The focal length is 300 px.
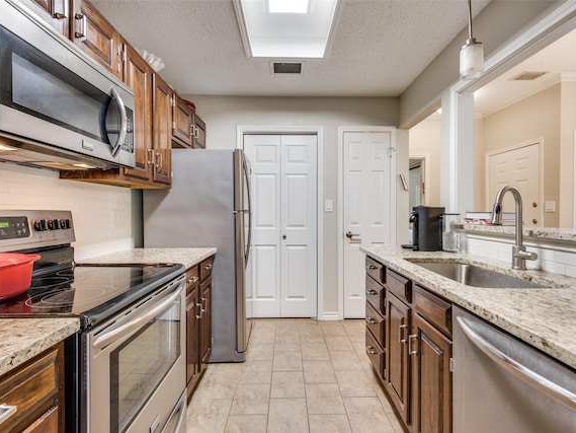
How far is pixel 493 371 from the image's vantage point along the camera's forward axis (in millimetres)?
869

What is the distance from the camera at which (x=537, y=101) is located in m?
3.61

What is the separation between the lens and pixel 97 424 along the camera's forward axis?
85 centimetres

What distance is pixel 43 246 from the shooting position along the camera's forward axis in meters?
1.42

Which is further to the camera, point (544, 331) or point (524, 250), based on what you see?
point (524, 250)

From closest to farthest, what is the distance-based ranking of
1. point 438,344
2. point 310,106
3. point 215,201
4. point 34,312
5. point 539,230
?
point 34,312
point 438,344
point 539,230
point 215,201
point 310,106

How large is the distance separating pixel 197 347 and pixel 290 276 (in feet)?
4.92

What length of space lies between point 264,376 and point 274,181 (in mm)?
1919

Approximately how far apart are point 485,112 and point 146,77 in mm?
4449

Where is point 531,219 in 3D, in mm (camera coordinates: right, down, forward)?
(2983, 37, 3661)

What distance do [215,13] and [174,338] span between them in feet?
6.30

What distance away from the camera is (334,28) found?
2.03 meters

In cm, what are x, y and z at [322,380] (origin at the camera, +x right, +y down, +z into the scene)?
(24, 115, 213)

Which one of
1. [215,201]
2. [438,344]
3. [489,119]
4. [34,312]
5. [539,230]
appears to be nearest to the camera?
[34,312]

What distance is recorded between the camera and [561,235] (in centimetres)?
128

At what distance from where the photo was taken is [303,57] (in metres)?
2.44

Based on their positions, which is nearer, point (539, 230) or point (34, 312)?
point (34, 312)

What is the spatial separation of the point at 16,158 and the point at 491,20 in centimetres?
255

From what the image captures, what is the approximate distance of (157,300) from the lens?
1297mm

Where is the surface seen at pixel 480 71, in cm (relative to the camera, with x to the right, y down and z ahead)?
(94, -70, 147)

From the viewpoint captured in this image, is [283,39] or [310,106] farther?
[310,106]

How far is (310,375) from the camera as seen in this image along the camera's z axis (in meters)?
2.20

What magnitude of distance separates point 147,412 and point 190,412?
799 millimetres
